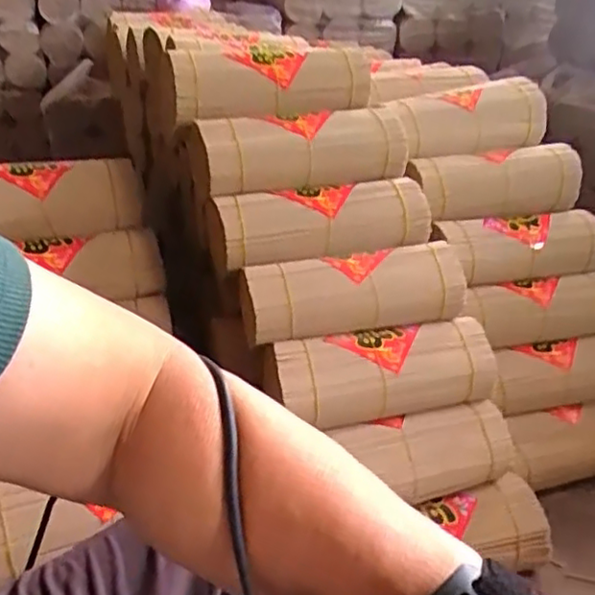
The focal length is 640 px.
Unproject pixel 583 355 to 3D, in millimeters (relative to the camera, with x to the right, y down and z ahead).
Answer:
(513, 104, 1138)

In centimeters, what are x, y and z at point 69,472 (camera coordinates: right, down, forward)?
(-9.4, 7.3, 26.8)

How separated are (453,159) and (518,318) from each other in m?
0.300

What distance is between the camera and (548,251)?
3.690ft

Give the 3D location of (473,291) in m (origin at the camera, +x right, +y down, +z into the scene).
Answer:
(0.302, -0.011, 1.095)

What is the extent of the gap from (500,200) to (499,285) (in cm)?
14.7

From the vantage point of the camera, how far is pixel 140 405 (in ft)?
0.874

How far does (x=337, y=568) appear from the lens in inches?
9.41

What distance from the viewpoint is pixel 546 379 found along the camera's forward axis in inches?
43.37

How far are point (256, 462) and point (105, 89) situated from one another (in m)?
2.129

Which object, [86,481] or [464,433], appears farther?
[464,433]

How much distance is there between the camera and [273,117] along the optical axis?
0.983 meters

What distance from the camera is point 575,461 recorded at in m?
1.034

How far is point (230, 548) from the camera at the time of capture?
25.3 cm

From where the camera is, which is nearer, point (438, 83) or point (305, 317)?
point (305, 317)

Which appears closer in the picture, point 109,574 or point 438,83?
point 109,574

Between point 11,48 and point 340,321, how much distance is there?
1.889 meters

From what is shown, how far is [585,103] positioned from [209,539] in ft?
6.061

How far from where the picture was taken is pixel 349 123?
3.287 ft

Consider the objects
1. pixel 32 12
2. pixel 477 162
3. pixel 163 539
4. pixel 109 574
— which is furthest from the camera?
pixel 32 12

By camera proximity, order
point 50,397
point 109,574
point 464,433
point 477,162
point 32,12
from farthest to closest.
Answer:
point 32,12
point 477,162
point 464,433
point 109,574
point 50,397

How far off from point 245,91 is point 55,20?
60.71 inches

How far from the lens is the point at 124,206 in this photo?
1.076 m
